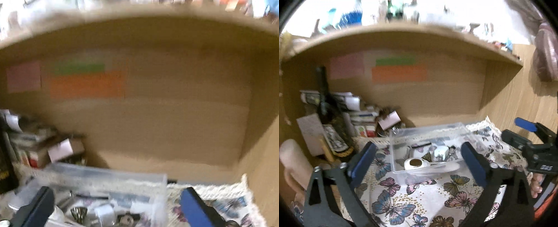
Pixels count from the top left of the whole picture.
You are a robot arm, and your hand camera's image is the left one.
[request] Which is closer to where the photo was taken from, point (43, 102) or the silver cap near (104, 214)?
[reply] The silver cap near (104, 214) is nearer.
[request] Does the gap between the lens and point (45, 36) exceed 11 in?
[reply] Nope
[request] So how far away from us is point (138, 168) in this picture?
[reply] The depth is 45.0 cm.
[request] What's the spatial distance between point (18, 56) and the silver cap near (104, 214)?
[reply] Looks like 39.4 cm.
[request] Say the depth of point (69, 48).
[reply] The depth is 36.9 cm.
